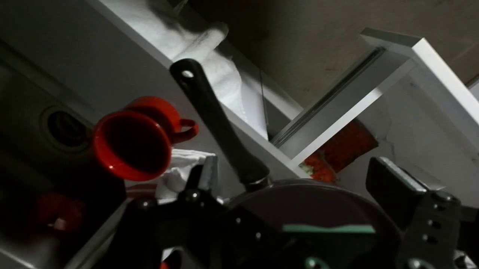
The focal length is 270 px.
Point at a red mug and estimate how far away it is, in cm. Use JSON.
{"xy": [137, 132], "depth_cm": 34.9}
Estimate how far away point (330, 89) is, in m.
0.569
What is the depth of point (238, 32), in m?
1.289
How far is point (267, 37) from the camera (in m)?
1.294
